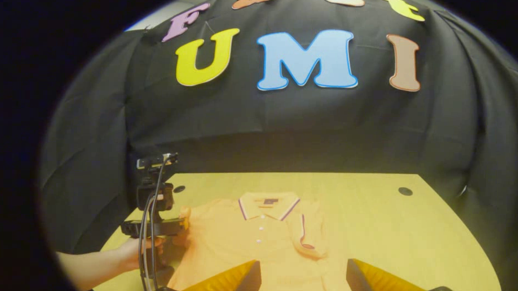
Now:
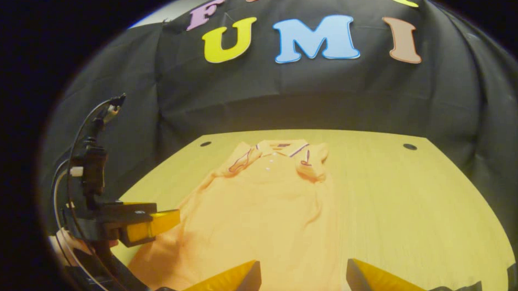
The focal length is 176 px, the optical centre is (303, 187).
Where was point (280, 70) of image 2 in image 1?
[263, 99]
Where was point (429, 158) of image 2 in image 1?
[424, 202]
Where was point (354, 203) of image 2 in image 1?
hidden
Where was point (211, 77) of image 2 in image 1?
[183, 104]
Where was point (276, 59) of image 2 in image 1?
[259, 85]
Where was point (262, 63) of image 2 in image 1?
[241, 89]
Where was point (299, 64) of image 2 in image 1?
[286, 93]
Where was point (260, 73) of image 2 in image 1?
[239, 102]
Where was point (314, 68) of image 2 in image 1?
[304, 99]
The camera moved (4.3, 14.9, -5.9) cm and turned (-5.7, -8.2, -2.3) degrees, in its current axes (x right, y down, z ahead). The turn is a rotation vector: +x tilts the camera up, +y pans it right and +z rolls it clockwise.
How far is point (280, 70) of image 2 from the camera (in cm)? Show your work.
Match in image 1: (263, 99)
Lens distortion: too large to triangulate
Estimated depth ≈ 57.9 cm
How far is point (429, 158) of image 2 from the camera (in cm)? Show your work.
Match in image 1: (424, 202)
Lens distortion: too large to triangulate
Estimated depth ≈ 46.9 cm
